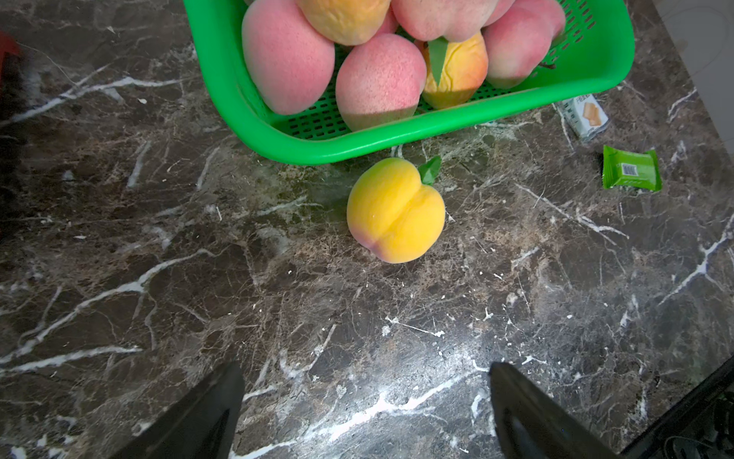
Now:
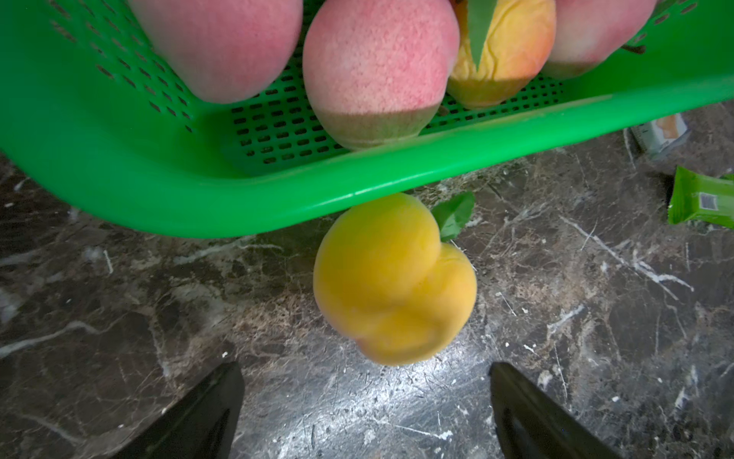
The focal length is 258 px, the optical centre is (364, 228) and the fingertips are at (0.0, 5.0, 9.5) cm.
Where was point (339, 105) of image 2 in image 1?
[359, 109]
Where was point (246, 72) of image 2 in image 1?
[306, 94]
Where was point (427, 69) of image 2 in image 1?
[407, 86]
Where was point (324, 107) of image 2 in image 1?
[350, 111]
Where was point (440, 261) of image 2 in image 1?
[421, 190]
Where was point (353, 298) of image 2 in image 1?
[370, 211]
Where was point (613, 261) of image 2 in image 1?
[560, 216]
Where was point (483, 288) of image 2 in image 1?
[460, 233]
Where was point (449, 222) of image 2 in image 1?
[427, 174]
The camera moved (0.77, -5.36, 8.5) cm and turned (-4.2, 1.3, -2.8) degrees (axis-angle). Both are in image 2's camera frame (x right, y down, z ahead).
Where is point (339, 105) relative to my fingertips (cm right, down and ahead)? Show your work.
Match in image 1: (359, 109)
Lens distortion: small
Without the rotation = (359, 109) rotated by (4.2, -1.3, 2.8) degrees = (359, 85)
Disparity in x = 359 − 339 = 20 px
Pixels from centre = 359 − 364 = -5 px
Depth = (focal length × move right − pixels from centre × move ahead) ÷ disparity = (258 × 0.77 − (-5) × 8.5) ÷ 20 = (198.66 − (-42.5)) ÷ 20 = 241.16 ÷ 20 = 12.1 cm
Right of the camera ≈ -1.2 cm
Down from the camera ≈ -5.4 cm
Offset = (right, down, depth) − fingertips = (-1.2, -5.4, 12.1) − (0.0, 5.0, 9.5) = (-1.2, -10.4, 2.6) cm
Would closing now pinch that exact spot? no
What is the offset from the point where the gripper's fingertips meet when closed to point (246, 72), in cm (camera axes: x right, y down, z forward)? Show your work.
Match in image 1: (306, 94)
Lens distortion: small
Without the rotation = (306, 94) rotated by (4.2, -1.3, 2.8) degrees = (305, 65)
Disparity in x = 305 − 246 = 59 px
Pixels from centre = 305 − 364 = -59 px
Depth = (focal length × move right − pixels from centre × move ahead) ÷ disparity = (258 × 0.77 − (-59) × 8.5) ÷ 59 = (198.66 − (-501.5)) ÷ 59 = 700.16 ÷ 59 = 11.9 cm
Right of the camera ≈ -5.4 cm
Down from the camera ≈ -6.8 cm
Offset = (right, down, depth) − fingertips = (-5.4, -6.8, 11.9) − (0.0, 5.0, 9.5) = (-5.4, -11.8, 2.4) cm
Would closing now pinch that exact spot? no
